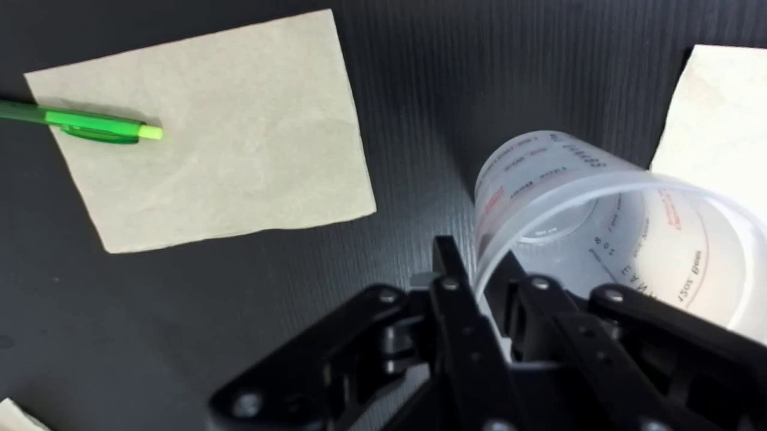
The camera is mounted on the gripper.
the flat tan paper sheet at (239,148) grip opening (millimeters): 106
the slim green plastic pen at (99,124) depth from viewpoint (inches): 8.9
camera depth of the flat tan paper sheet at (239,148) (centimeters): 23.3
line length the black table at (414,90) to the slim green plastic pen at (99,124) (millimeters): 162
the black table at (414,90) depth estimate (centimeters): 21.5
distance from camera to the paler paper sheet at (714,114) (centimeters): 21.1
